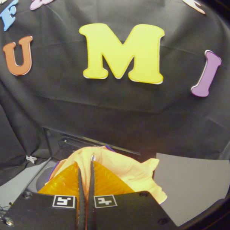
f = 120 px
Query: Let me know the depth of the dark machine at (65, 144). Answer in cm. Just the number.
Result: 39.6
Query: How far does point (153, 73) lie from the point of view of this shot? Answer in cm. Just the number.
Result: 48.9
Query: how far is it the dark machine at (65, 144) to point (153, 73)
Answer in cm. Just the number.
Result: 48.7
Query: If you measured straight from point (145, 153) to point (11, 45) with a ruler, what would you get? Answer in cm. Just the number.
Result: 124.0
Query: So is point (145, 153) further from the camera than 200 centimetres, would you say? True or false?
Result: False.
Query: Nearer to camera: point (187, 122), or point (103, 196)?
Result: point (103, 196)
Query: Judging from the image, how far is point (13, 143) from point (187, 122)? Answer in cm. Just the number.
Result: 146.1
